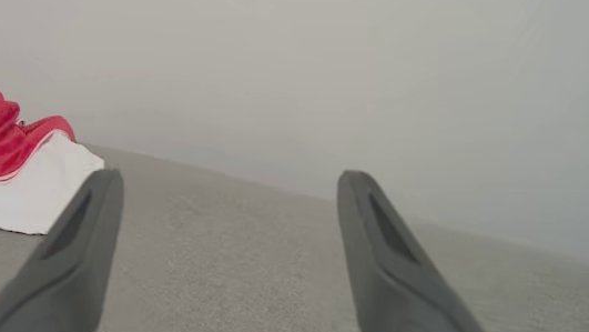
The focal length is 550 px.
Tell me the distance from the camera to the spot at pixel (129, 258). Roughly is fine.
393 mm.
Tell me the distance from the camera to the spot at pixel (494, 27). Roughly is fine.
554 mm.
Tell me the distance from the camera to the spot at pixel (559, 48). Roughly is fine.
545 mm.
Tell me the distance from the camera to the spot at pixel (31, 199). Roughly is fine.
430 mm.
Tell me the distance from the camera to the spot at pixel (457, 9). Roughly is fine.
557 mm.
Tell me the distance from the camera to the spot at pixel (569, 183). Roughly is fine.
599 mm.
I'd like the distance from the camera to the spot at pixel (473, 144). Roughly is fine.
615 mm.
